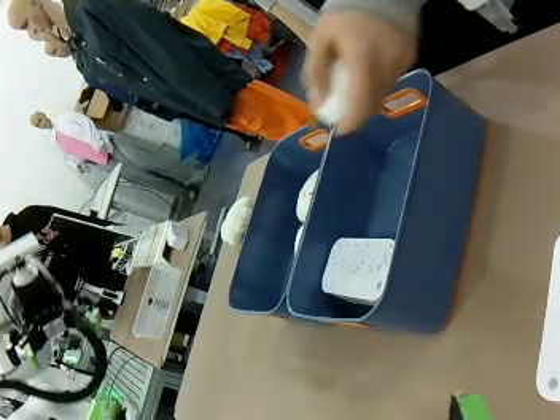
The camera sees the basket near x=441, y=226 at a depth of 2 feet.
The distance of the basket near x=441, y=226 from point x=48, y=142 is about 18 feet.
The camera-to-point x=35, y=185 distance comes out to 17 feet.
